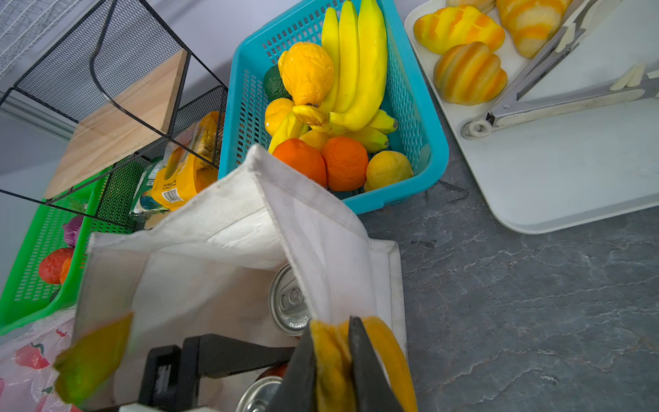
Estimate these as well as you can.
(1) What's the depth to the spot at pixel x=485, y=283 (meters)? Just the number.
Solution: 0.236
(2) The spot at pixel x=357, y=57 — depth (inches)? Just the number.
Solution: 12.1
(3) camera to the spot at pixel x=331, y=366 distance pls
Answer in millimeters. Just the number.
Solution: 69
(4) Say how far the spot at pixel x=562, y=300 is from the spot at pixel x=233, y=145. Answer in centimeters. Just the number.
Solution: 39.9
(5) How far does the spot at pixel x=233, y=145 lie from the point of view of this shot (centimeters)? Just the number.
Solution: 32.6
